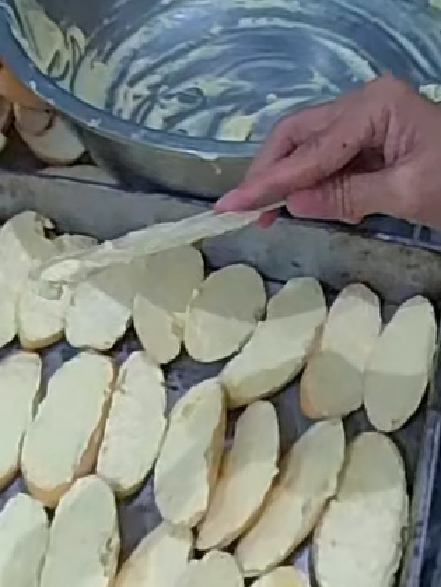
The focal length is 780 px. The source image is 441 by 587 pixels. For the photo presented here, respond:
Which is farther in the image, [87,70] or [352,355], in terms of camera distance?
[87,70]

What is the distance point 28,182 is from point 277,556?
29.5cm

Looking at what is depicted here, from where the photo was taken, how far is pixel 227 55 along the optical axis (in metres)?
0.692

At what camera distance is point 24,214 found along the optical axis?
0.555 m

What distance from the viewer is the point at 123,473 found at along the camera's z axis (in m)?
0.460

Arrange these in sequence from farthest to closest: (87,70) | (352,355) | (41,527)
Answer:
(87,70) > (352,355) > (41,527)

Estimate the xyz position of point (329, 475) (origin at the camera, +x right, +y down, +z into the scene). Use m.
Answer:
(0.061, 0.100, 0.439)

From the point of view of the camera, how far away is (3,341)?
0.520 meters

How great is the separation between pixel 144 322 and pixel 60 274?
0.221m

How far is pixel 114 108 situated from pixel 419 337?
32.9 centimetres

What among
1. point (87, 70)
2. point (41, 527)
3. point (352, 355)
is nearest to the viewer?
point (41, 527)

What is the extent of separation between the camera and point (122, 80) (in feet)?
2.201

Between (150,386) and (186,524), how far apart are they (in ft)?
0.319

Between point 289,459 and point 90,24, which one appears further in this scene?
point 90,24

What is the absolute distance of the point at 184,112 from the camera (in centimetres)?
65.0

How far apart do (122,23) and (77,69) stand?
0.077 m

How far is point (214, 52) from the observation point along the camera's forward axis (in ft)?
2.267

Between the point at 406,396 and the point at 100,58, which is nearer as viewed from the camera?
the point at 406,396

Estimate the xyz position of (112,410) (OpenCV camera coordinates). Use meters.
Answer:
(-0.065, 0.070, 0.485)

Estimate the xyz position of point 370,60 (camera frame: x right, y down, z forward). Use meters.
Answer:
(0.133, -0.207, 0.674)

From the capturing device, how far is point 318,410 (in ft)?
1.563

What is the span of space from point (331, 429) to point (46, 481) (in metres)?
0.165

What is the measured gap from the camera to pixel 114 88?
66.4cm
